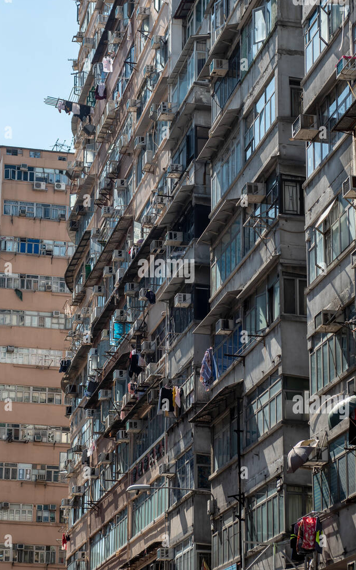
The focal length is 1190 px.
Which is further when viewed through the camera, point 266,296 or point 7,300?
point 7,300

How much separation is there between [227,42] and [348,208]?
1134 cm

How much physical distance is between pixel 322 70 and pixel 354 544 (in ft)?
35.1

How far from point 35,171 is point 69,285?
1161cm

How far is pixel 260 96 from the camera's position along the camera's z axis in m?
31.8

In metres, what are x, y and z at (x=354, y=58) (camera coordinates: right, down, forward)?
(3.67, -4.72, 24.79)

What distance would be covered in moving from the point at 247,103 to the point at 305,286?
243 inches

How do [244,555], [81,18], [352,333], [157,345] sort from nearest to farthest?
[352,333], [244,555], [157,345], [81,18]

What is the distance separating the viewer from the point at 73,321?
5969cm

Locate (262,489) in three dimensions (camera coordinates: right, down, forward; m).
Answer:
(2.07, 5.03, 29.13)

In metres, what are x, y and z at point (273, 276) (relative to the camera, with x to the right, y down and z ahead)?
(2.42, -0.22, 29.98)

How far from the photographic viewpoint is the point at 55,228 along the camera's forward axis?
71330 mm

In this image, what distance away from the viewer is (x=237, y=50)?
112 ft

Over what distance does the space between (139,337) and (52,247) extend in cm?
2766

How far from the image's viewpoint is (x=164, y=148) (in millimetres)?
42128

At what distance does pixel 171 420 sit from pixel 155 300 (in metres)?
4.47

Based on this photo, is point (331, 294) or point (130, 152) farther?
point (130, 152)

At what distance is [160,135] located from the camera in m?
43.7

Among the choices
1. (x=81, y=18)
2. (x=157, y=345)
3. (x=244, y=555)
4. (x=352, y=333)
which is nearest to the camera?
(x=352, y=333)

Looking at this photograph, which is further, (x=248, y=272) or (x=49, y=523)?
(x=49, y=523)

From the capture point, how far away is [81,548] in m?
53.6

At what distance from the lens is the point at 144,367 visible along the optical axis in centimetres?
4291

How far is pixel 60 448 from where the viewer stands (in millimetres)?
65685
